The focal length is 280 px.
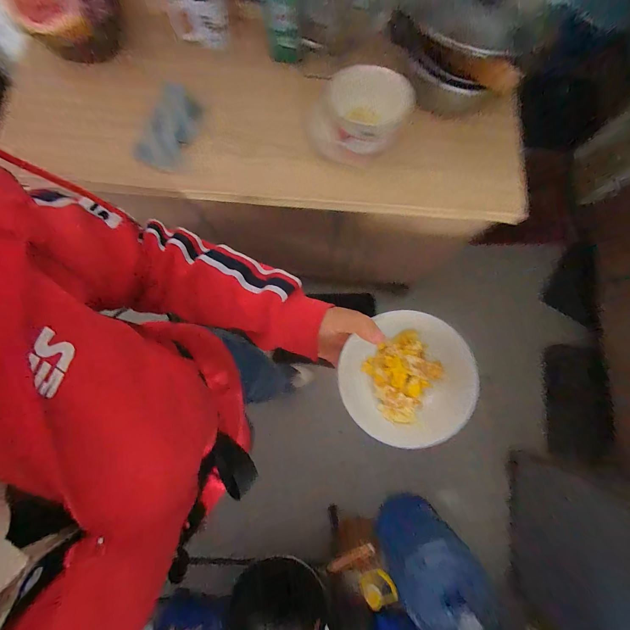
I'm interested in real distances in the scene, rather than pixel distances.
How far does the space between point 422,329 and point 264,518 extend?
130.7cm

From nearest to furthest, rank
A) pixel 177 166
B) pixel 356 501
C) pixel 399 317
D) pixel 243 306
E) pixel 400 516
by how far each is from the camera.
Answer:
pixel 399 317
pixel 243 306
pixel 177 166
pixel 400 516
pixel 356 501

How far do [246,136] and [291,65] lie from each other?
0.241 metres

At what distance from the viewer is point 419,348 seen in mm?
305

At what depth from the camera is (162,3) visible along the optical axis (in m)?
0.682

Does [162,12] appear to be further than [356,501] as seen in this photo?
No

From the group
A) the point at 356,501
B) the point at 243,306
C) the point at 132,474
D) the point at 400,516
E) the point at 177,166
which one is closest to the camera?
the point at 132,474

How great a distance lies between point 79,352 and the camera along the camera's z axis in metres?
0.156

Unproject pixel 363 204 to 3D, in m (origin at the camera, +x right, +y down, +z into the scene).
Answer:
(0.108, -0.247, 0.638)

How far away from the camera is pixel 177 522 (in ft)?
0.834

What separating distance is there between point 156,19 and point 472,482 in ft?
6.248

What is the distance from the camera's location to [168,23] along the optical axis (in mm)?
687

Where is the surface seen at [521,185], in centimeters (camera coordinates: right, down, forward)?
(46.8, -29.3, 64.5)

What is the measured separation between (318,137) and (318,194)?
0.435ft

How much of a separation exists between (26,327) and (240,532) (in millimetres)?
1407

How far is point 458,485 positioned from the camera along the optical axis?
1299 mm

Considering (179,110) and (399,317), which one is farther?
(179,110)

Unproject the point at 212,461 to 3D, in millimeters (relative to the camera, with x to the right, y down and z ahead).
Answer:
(-130, 186, 361)

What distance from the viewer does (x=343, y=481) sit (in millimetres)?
1299

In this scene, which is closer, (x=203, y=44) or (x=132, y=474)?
(x=132, y=474)

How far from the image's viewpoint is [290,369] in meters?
1.221

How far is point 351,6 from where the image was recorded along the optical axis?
0.637 m

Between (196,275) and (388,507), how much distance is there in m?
1.272
